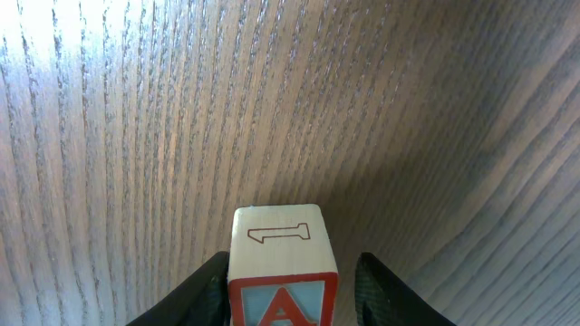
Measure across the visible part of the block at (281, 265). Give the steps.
Real size ≈ 2.9 cm
Opposite edges: (229, 265), (335, 265)
Size in pixels = 335 - 229 = 106 px
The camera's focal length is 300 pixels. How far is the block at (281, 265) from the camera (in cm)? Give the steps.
Depth = focal length * real size / size in pixels = 300 * 2.9 / 106 = 8.2 cm
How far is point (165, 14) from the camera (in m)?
0.071
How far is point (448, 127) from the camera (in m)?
0.094
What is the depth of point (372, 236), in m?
0.114
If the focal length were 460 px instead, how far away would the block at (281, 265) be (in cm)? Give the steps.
Depth = focal length * real size / size in pixels = 460 * 2.9 / 106 = 12.6 cm
